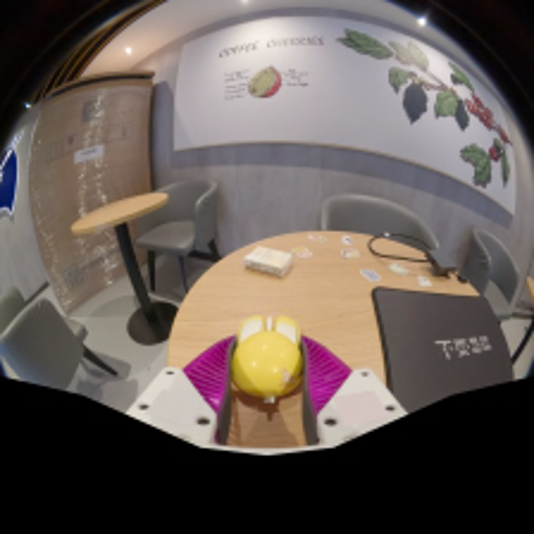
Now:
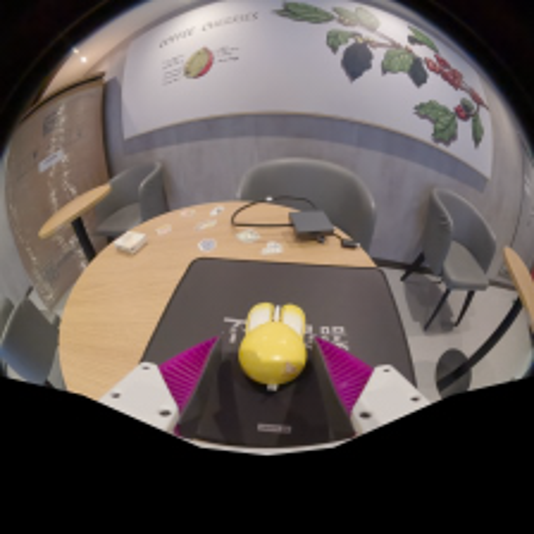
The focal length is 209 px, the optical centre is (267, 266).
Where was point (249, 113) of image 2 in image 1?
[316, 143]
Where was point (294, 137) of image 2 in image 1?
[358, 173]
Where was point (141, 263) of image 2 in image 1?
[305, 288]
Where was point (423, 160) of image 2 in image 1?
[465, 202]
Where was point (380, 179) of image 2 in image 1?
[430, 220]
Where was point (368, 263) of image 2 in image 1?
[476, 294]
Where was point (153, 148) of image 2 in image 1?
[207, 166]
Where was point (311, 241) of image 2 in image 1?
[442, 276]
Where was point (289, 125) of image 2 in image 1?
[355, 161]
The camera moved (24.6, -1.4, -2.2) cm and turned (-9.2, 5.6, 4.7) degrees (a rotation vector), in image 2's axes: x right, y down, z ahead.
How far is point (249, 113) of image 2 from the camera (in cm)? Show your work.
Same point in image 1: (316, 143)
Lens distortion: too large to triangulate
Depth by eye ~ 101.8 cm
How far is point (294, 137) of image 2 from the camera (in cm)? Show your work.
Same point in image 1: (358, 173)
Lens distortion: too large to triangulate
Depth by eye ~ 109.0 cm
